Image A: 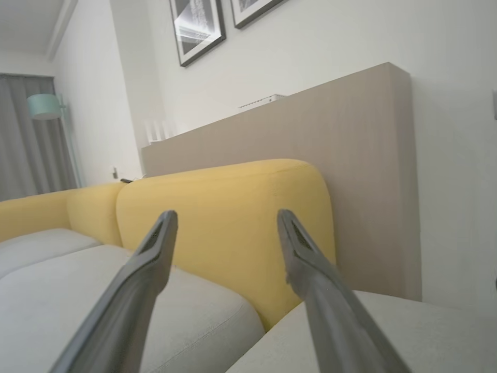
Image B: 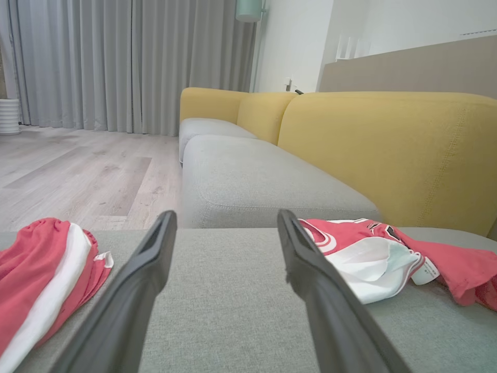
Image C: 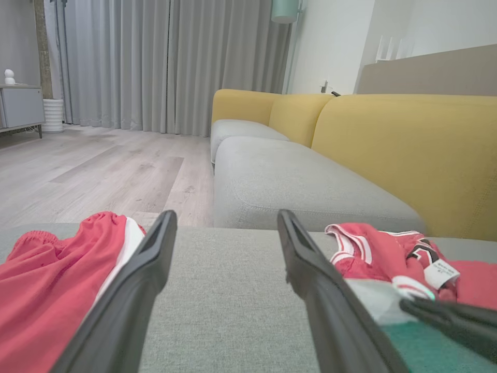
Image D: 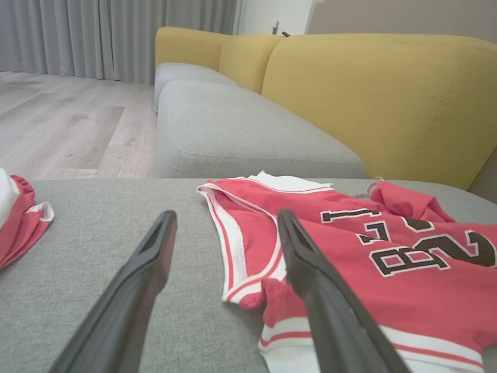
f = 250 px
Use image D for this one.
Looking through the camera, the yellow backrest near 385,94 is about 29.3 in away.
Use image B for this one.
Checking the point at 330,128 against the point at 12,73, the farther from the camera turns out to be the point at 12,73.
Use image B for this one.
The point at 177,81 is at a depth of 130.6 in.
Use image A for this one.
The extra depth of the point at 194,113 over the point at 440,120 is 31.4 in.
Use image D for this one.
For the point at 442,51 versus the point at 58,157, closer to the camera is the point at 442,51.
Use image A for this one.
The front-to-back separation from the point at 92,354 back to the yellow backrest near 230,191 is 26.8 in.
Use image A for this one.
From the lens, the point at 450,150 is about 33.1 in away.
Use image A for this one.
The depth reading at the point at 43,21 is 89.4 in.
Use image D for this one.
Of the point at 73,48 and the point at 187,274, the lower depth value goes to the point at 187,274.
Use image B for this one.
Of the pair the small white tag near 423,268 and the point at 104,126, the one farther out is the point at 104,126.
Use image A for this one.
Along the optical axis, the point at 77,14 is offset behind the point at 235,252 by 50.4 in.
